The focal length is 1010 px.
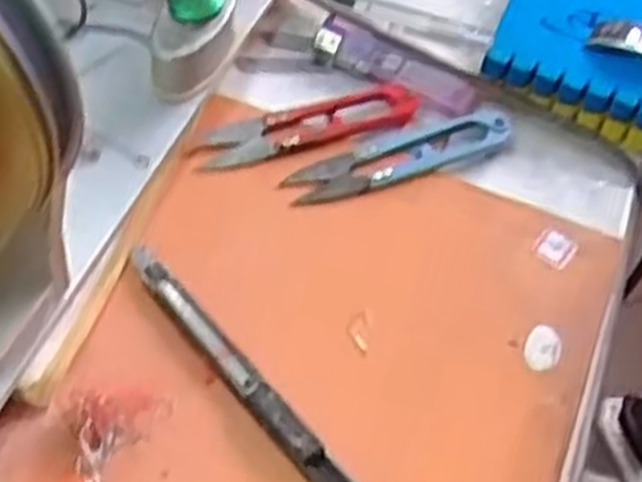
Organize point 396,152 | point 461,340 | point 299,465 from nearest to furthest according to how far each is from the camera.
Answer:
point 299,465
point 461,340
point 396,152

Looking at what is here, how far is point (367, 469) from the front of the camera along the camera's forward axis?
35.7 cm

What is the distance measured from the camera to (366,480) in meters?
0.354

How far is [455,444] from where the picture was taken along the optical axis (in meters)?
0.367

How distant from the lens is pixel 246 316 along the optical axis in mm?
385

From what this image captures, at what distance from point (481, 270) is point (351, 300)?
5.7 cm

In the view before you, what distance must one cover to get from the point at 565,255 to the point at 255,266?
12.6cm

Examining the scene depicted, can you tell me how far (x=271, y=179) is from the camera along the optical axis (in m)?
0.427

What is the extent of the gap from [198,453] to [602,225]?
0.647 feet

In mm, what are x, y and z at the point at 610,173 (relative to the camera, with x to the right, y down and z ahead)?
(123, -30, 452)

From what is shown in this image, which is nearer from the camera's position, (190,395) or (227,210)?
(190,395)

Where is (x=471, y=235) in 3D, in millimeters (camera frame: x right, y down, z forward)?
(61, -2, 428)

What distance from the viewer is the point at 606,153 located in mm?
457

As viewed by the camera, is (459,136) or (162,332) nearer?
(162,332)

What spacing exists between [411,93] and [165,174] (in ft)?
0.386

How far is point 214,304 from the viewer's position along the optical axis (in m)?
0.385

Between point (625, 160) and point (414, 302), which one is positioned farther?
point (625, 160)

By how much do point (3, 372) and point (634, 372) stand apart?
106.9 centimetres

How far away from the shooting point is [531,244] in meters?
0.427

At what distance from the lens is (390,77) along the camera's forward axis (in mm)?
465

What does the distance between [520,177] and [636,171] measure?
0.050 meters

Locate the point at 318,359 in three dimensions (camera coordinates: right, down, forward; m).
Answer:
(-0.002, 0.044, 0.382)

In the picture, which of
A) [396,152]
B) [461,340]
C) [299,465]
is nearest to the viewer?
[299,465]
